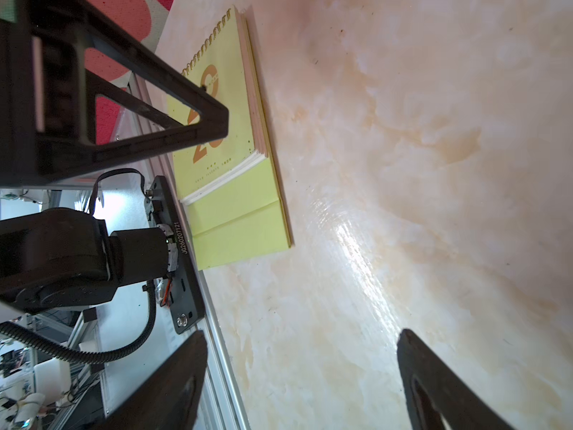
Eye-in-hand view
[request] Estimate the distance from the camera to the point at [222, 348]. Round it. Answer in a sentence.
[reply] The point at [222, 348] is at a depth of 27 cm.
[request] Which of the point at [441, 331] and the point at [520, 207] is at the front, depth-wise? Answer in a sentence.
[reply] Between the point at [441, 331] and the point at [520, 207], the one that comes first in depth is the point at [520, 207].
[request] Need the farther of the point at [471, 333] and the point at [571, 65] from the camera. Answer in a sentence.
[reply] From the camera's viewpoint, the farther of the point at [471, 333] and the point at [571, 65] is the point at [471, 333].
[request] In terms of distance to the camera, which is greater: the point at [538, 289] or the point at [431, 305]? Answer in a sentence.
[reply] Of the point at [538, 289] and the point at [431, 305], the camera is farther from the point at [431, 305].
[request] What's the 3D distance the point at [520, 207] to the point at [571, 65]? Round it. Answer in a sentence.
[reply] Measured in 3D, the distance from the point at [520, 207] to the point at [571, 65] is 6 cm.
[request] Distance between the point at [431, 305] and the point at [222, 348] please
Round it. Answer in a sentence.
[reply] Going straight from the point at [431, 305] to the point at [222, 348] covers 23 cm.
